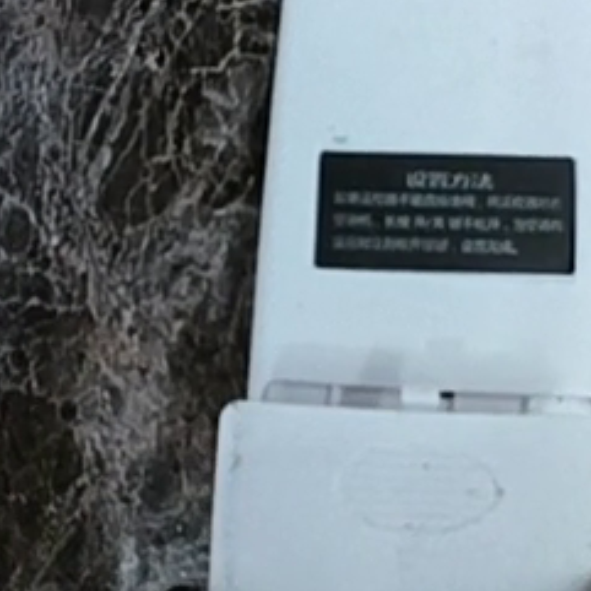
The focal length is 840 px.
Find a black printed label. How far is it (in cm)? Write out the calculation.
Pixel: (396, 212)
Opposite edges: (317, 210), (572, 216)
Apparent size = sqrt((572 - 317)^2 + (216 - 210)^2) = 255 px
True size ≈ 3.6 cm
Depth = focal length * true size / apparent size = 840 * 3.6 / 255 = 11.9 cm
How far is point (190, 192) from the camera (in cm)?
14.0
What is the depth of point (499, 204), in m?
0.12
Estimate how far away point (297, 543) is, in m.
0.09
